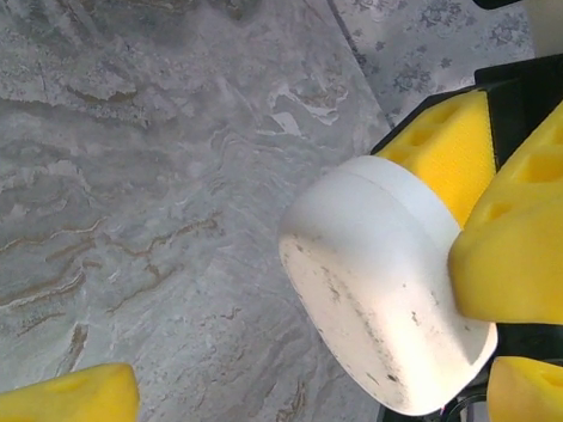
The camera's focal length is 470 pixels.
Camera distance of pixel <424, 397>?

That's 9.6 cm.

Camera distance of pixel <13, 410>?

That's 7.3 cm.

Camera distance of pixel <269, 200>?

That's 31.0 cm.

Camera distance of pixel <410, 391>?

That's 9.6 cm.

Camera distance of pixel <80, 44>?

That's 22.3 cm.

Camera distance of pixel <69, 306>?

That's 18.1 cm.

